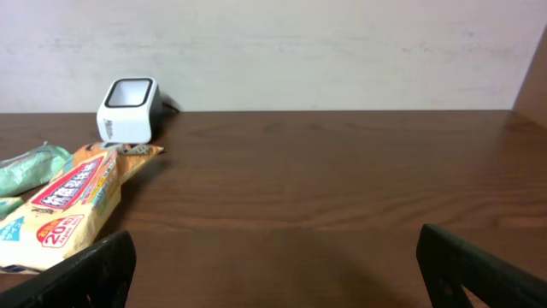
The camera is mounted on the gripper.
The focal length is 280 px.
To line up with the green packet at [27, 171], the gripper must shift left.
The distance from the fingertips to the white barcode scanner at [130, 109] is 44.7 centimetres.
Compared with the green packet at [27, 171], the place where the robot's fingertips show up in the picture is lower.
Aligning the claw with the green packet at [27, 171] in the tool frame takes 33.0 centimetres to the left and 10.5 centimetres down.
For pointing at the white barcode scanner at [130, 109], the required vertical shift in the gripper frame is down.
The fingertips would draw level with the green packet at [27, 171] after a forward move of 25.2 centimetres.
